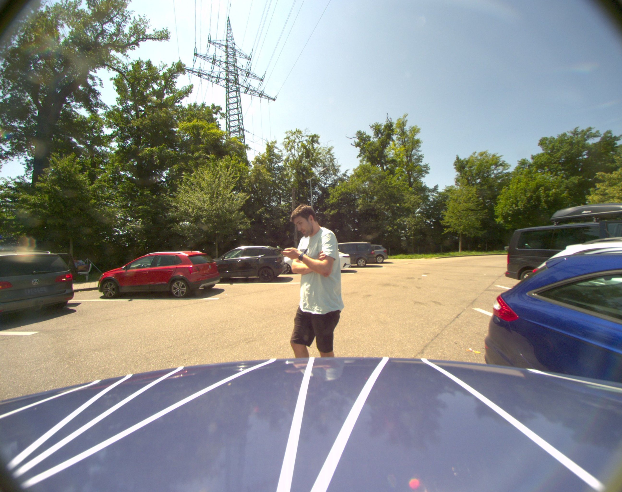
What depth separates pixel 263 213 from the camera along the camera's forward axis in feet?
78.3

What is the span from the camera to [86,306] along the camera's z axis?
676 cm

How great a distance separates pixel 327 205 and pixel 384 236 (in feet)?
28.2

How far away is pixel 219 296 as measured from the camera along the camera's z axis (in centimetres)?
755

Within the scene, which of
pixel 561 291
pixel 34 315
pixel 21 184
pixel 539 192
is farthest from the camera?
pixel 539 192

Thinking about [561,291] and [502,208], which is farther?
[502,208]

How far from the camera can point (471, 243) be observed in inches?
1412

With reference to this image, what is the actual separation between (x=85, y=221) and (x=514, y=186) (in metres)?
40.5

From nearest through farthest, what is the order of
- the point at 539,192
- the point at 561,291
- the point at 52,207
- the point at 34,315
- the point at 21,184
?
1. the point at 561,291
2. the point at 34,315
3. the point at 52,207
4. the point at 21,184
5. the point at 539,192

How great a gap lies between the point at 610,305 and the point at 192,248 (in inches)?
927

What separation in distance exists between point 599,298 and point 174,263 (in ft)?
27.2

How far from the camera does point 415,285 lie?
331 inches

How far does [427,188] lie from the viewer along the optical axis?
3446 cm

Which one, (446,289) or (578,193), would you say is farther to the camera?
(578,193)

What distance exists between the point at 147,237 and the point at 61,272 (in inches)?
628

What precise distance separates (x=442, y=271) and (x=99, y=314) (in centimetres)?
1464

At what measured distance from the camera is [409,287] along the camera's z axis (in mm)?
8096

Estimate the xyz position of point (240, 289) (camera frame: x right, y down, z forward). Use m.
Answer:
(-2.87, 1.64, 8.70)

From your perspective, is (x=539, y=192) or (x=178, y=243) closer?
(x=178, y=243)

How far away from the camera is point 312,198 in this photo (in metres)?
30.4

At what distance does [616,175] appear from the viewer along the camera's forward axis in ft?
45.3

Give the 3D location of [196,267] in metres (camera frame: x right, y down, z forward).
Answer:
(-3.71, 0.62, 7.01)

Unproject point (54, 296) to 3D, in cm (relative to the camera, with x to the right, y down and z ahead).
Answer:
(-650, 120, 551)
